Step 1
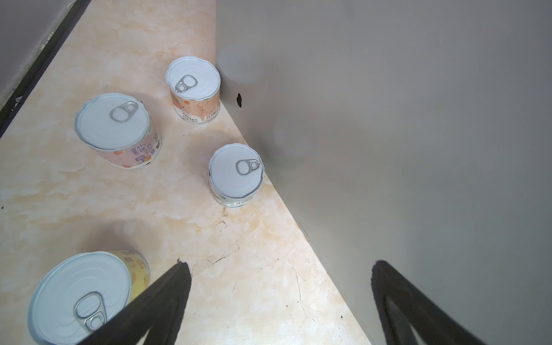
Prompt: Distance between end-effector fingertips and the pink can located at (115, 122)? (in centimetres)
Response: 26.2

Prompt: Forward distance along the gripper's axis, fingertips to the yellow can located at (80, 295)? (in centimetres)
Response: 4.9

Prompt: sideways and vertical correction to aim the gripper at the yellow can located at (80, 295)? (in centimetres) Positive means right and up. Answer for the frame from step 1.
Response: (-18.2, -9.4)

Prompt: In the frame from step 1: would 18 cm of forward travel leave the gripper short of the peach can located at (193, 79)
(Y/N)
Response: Y

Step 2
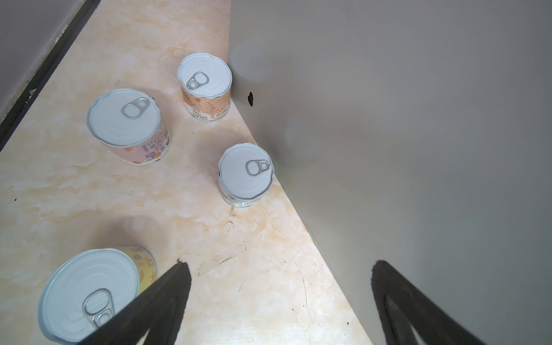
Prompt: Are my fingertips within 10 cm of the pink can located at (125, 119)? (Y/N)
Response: N

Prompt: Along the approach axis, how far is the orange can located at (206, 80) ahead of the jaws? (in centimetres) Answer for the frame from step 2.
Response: 24.1

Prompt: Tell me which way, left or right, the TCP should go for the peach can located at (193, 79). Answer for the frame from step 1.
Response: left

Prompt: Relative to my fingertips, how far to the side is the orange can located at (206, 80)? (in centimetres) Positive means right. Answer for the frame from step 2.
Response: -10.2

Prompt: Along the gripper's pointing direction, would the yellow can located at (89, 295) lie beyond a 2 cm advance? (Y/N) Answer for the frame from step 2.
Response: Y

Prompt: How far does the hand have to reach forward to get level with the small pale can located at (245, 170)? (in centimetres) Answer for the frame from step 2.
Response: 16.5

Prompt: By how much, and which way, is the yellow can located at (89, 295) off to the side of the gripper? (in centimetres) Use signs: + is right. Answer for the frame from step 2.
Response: -17.3

